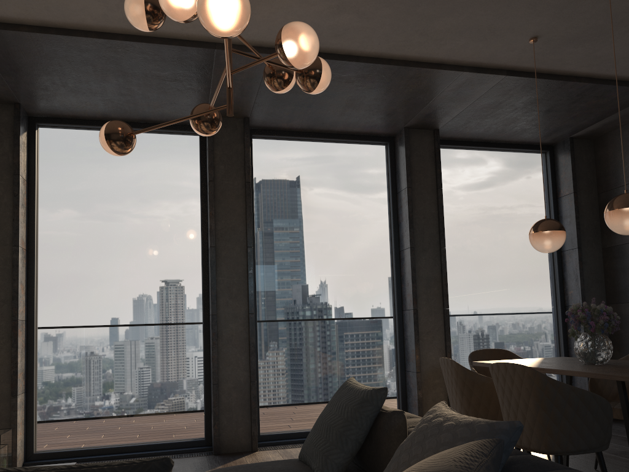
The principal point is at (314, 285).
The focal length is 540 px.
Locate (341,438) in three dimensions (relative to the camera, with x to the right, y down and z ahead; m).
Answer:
(0.12, 0.66, 2.36)

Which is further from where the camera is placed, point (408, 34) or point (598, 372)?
point (408, 34)

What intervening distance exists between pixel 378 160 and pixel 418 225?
0.82 metres

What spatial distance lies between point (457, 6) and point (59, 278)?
150 inches

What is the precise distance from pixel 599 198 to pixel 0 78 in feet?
18.9

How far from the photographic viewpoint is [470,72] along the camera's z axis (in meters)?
4.26

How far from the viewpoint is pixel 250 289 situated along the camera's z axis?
4.85 metres

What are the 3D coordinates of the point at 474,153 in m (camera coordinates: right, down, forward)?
(1.73, -1.42, 5.87)

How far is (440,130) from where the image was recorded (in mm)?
5497

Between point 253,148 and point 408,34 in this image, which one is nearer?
point 408,34

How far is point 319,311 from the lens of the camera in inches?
209

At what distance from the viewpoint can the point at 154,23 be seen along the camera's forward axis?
99.3 inches

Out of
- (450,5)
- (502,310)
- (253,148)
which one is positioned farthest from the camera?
(502,310)

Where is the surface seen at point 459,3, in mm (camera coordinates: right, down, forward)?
(916, -1779, 3419)

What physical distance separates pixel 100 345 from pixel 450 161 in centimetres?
395

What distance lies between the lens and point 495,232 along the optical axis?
585 cm

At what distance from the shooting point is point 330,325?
5311 millimetres

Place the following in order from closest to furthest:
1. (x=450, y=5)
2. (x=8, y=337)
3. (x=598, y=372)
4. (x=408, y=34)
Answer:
(x=598, y=372), (x=450, y=5), (x=408, y=34), (x=8, y=337)

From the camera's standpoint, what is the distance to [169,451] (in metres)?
4.74

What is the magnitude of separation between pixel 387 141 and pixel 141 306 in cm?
294

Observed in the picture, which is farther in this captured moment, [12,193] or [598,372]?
[12,193]

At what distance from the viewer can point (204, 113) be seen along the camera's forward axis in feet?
8.61

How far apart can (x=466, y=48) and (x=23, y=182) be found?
3725mm
